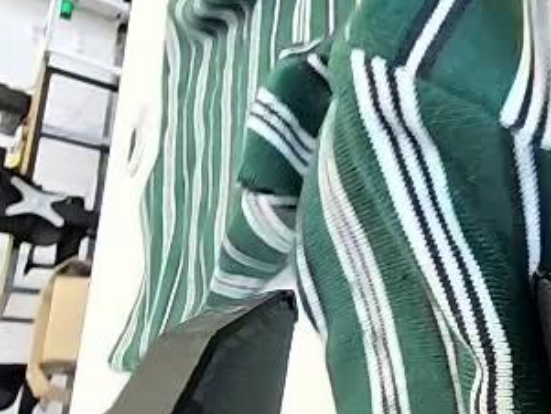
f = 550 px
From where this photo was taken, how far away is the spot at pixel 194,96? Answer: 33.8 cm
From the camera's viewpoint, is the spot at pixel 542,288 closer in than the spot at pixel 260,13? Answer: Yes
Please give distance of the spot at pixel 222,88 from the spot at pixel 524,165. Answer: 21.9 cm
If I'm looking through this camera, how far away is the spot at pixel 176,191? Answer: 33.9 cm
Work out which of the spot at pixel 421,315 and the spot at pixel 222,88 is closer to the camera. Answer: The spot at pixel 421,315
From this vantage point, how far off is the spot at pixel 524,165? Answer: 9.2 cm
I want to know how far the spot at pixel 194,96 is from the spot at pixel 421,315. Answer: 25.8 cm
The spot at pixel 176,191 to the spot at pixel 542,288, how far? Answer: 27.4 cm
